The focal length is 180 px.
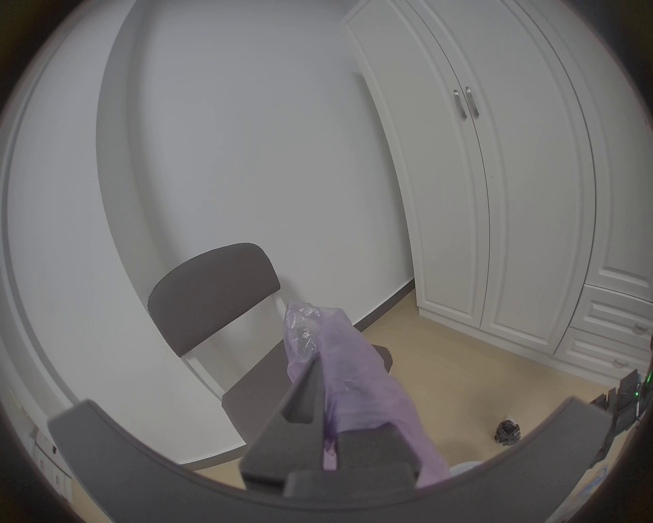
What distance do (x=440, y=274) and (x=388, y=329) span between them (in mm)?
473

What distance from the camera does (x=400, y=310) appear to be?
45.31 inches

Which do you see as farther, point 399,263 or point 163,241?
point 399,263

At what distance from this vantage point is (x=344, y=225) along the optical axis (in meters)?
0.909

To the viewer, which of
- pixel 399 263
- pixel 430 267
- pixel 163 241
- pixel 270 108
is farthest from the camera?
pixel 399 263

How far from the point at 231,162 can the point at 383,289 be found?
109.9 centimetres

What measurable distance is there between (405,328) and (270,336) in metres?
0.783

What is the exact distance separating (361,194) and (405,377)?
3.184 ft

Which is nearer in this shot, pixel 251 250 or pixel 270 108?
pixel 251 250

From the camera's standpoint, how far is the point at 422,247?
81.9cm

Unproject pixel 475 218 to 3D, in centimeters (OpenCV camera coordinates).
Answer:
(57.8, -16.9, 53.6)

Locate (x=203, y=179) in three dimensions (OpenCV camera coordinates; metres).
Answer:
(-0.475, -0.324, 0.565)

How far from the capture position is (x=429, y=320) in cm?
97.0

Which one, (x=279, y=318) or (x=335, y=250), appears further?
(x=335, y=250)

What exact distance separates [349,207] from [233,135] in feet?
2.131

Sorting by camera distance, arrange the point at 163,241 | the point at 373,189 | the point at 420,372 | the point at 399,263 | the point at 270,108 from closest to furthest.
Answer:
the point at 163,241 < the point at 270,108 < the point at 420,372 < the point at 373,189 < the point at 399,263

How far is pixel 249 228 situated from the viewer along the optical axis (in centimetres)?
68.7

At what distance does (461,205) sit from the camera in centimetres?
56.9

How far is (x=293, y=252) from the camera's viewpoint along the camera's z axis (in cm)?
79.7

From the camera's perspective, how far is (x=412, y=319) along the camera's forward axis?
3.389 feet

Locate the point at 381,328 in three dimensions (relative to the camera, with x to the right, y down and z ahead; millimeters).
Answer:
(360, 423, 1055)

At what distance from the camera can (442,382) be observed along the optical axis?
0.599 meters

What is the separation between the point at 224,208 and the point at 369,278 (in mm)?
852
